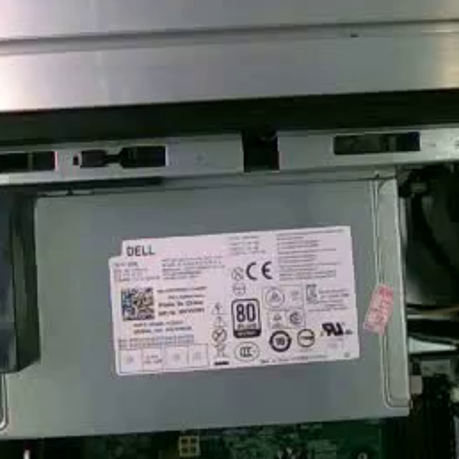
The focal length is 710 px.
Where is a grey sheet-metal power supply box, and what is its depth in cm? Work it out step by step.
Pixel: (63, 317)
Opposite edges: (39, 316), (403, 294)
Apparent size = sqrt((403 - 39)**2 + (316 - 294)**2) = 365 px
Actual size ~ 11.6 cm
Distance = focal length * actual size / apparent size = 710 * 11.6 / 365 = 22.6 cm
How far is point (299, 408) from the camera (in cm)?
22.4
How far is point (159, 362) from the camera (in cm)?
22.3
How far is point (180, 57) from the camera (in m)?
0.384
